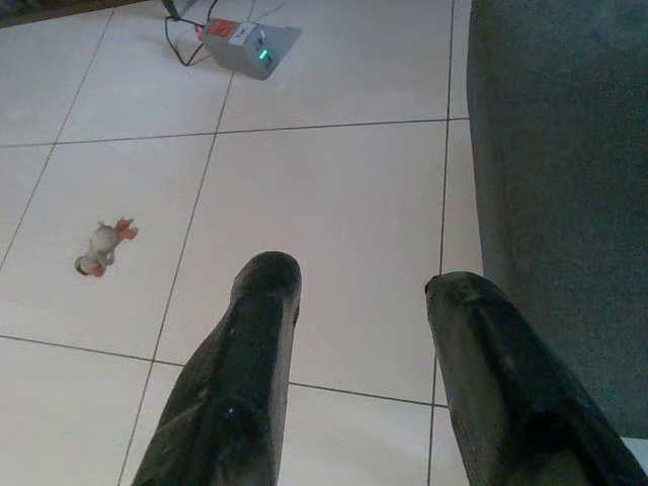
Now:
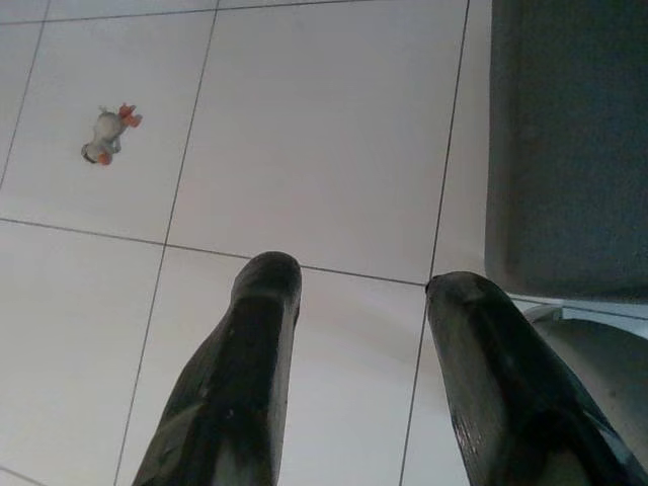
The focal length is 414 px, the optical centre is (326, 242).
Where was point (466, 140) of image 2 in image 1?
[458, 251]
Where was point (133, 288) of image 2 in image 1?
[114, 409]
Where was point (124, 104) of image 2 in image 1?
[122, 218]
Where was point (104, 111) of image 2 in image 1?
[102, 225]
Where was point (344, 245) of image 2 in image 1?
[341, 361]
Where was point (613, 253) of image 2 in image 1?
[628, 392]
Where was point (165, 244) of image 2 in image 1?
[153, 360]
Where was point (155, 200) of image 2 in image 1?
[146, 314]
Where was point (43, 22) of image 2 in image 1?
[53, 144]
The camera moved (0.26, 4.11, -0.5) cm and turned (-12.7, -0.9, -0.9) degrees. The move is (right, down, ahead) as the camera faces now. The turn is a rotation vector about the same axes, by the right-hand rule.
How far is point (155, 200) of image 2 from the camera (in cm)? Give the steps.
In image 1: (146, 314)
Lens distortion: small
With the camera's turn undone = (146, 314) rotated by (12.7, 0.9, 0.9) degrees = (156, 219)
Parallax in y = 219 - 200 = 19 px
Pixels from centre = 219 - 242 = -23 px
Depth = (focal length * move down - pixels from centre * move ahead) / parallax = (414 * 4.11 - (-23) * (-0.5)) / 19 = (1701.54 - 11.5) / 19 = 1690.04 / 19 = 88.9 cm
